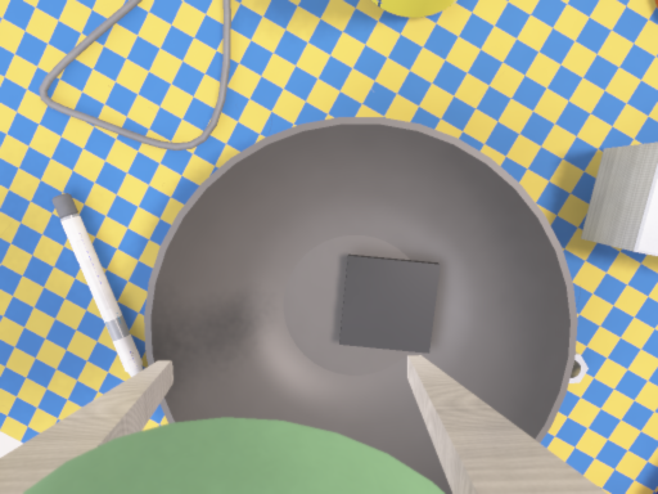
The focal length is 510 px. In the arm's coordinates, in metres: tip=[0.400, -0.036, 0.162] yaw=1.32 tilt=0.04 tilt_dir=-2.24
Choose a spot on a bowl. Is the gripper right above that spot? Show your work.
Bowl: pixel (287, 282)
Spot straight below the gripper: (314, 280)
Error right in the image ≈ -0.014 m
Error up in the image ≈ -0.001 m
Image right, in the arm's axes = (cos(yaw), sin(yaw)) = (cos(1.32), sin(1.32)) = (0.248, 0.969)
Image up, in the arm's axes = (-sin(yaw), cos(yaw)) = (-0.969, 0.248)
Move = error right * image right + error up * image up = -0.014 * (0.248, 0.969) + (-0.001) * (-0.969, 0.248) = (-0.003, -0.014) m
Target = tip + move = (0.400, -0.036) + (-0.003, -0.014) = (0.397, -0.050) m
Distance to move = sqrt((-0.003)^2 + (-0.014)^2) = 0.014 m
Lined up (within 0.02 m)? 0.014 < 0.02, so yes
